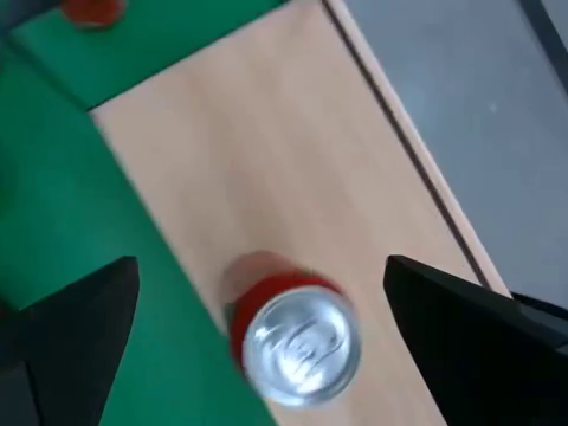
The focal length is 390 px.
Question: Would a move to the left bring the gripper in line with the red Coca-Cola can located at <295, 337>?
Answer: no

Question: Looking down the gripper's axis, how far ahead of the tips is the red Coca-Cola can located at <295, 337>?
Answer: 4.4 centimetres

Question: In the tool frame, what's the up-or-down component of the offset to the red Coca-Cola can located at <295, 337> from the tool axis?
Answer: 5.7 centimetres down

